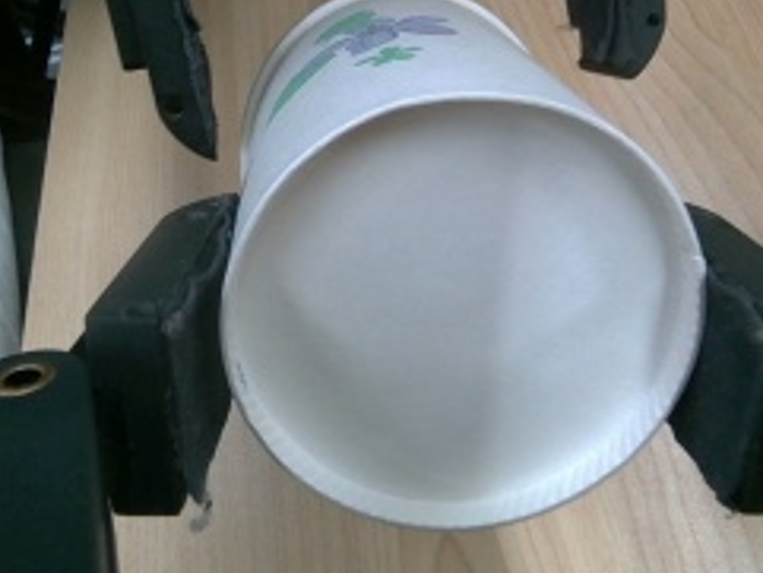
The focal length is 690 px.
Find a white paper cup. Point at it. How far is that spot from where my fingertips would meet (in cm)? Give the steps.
Where the fingertips would meet: pixel (432, 261), depth ≈ 11.2 cm
White paper cup: pixel (460, 302), depth ≈ 7.6 cm
Ahead = object depth − fingertip depth = 7.6 − 11.2 = -3.6 cm
Right of the fingertips ≈ 0.0 cm
Down from the fingertips ≈ 0.2 cm
Total distance = √(ahead² + right² + down²) = √((-3.6)² + 0.0² + 0.2²) = 3.6 cm
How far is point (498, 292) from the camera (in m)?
0.08
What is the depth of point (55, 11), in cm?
38.4
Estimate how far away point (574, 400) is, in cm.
8.0
